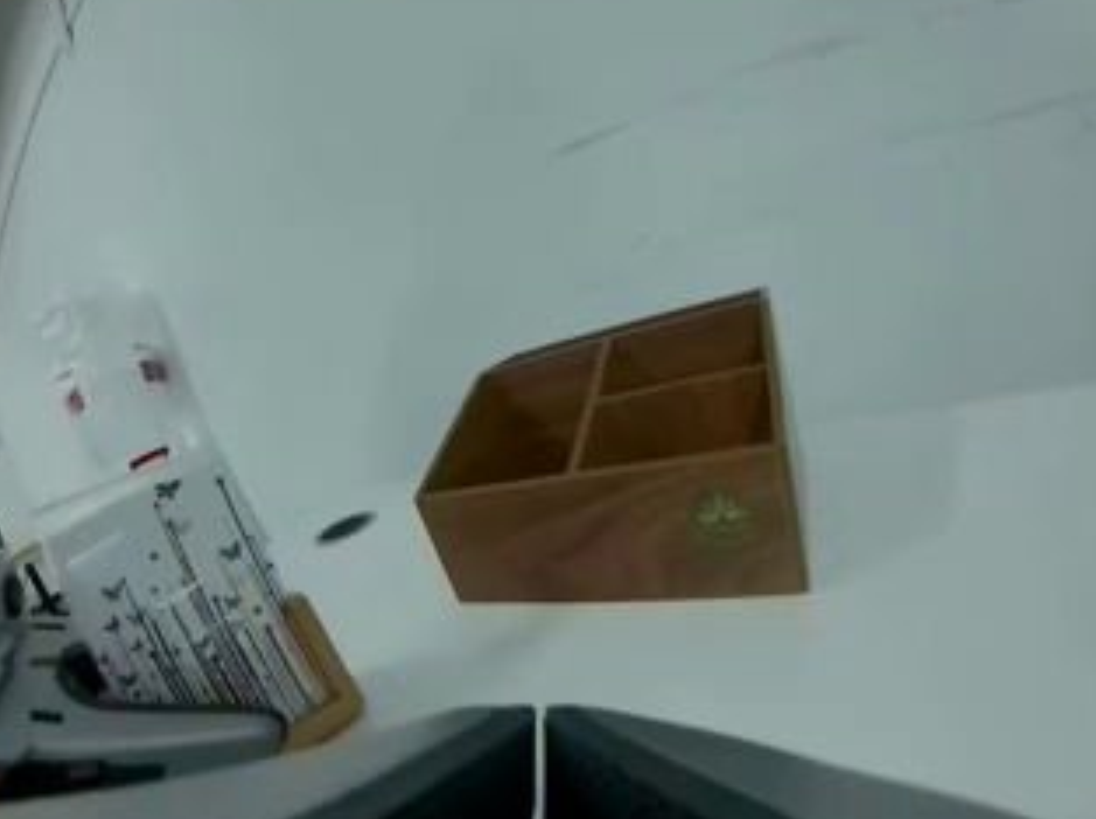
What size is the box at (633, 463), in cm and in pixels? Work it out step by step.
Physical size ~ 19.4 cm
Endpoints: (419, 496), (786, 441)
Size in the image = sqrt((786 - 419)**2 + (496 - 441)**2) = 371 px
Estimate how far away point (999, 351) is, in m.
0.428
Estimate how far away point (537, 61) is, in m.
0.540
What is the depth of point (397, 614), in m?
0.327
